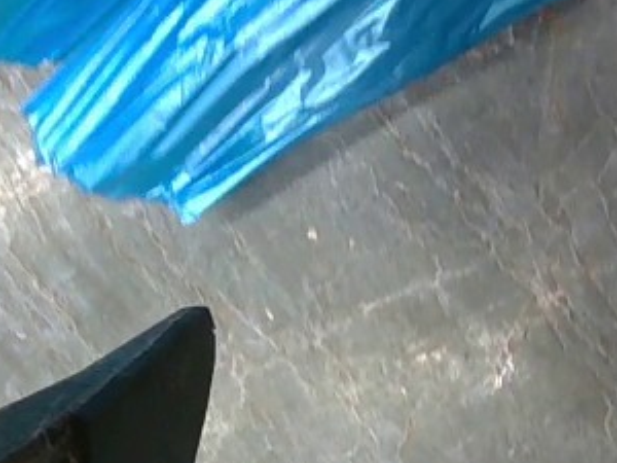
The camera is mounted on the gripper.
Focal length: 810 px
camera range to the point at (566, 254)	175 millimetres.
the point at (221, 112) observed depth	173 millimetres.
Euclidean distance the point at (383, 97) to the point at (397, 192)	23 millimetres.
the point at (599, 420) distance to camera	178 millimetres.
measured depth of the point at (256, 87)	168 millimetres.
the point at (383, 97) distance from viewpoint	185 millimetres.
